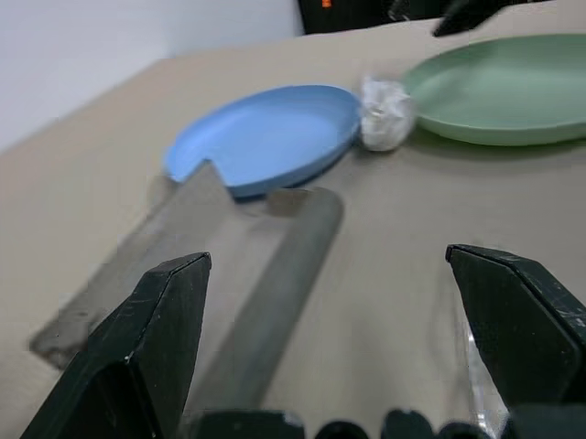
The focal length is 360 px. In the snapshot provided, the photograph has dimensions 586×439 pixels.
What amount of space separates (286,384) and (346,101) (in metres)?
0.28

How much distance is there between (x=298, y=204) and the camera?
256 mm

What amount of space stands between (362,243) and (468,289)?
0.14m

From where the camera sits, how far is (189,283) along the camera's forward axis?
0.09 metres

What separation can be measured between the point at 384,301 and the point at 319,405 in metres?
0.06

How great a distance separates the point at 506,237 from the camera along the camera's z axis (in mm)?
209

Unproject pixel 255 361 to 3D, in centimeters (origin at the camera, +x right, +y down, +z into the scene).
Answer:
(-1.7, 6.1, 15.6)

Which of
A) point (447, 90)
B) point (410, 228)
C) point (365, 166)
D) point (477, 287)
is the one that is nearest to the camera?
point (477, 287)

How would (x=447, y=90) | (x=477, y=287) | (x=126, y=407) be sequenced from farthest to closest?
1. (x=447, y=90)
2. (x=477, y=287)
3. (x=126, y=407)

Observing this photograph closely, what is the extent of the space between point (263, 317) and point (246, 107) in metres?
0.32

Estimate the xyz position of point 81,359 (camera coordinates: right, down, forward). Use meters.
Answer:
(-0.035, 0.023, 0.058)

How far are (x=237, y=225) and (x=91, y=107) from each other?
0.53 m

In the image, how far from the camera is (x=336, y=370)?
0.562ft

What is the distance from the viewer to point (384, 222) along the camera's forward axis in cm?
24.1

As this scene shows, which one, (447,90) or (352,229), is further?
(447,90)

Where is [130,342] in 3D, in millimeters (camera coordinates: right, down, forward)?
(-28, 21, 61)

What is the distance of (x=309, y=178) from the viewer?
295 mm

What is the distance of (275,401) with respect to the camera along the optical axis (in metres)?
0.17

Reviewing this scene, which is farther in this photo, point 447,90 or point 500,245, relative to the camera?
point 447,90

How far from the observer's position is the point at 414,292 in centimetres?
19.5

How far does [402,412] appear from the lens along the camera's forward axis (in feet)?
0.17

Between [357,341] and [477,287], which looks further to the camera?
[357,341]

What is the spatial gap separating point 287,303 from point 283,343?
0.071ft
